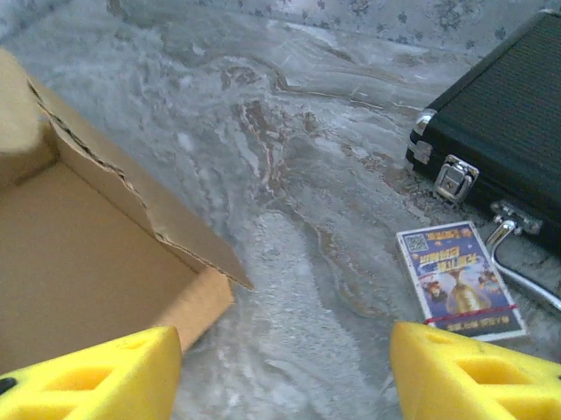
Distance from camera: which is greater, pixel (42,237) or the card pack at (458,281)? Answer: pixel (42,237)
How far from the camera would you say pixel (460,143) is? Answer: 10.1 inches
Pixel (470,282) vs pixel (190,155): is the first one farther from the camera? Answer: no
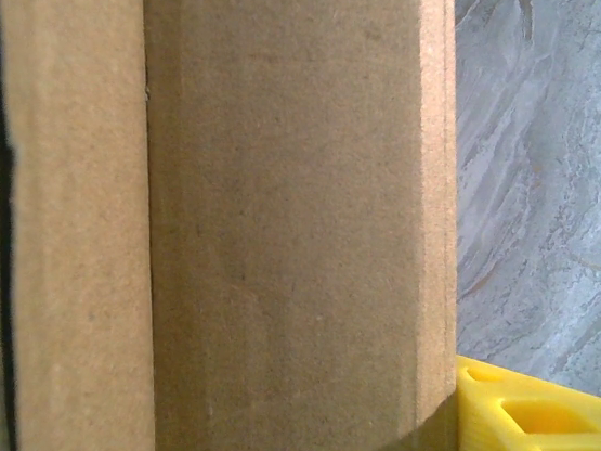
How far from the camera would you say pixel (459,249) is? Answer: 8.7 inches
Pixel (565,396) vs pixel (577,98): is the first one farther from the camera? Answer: no
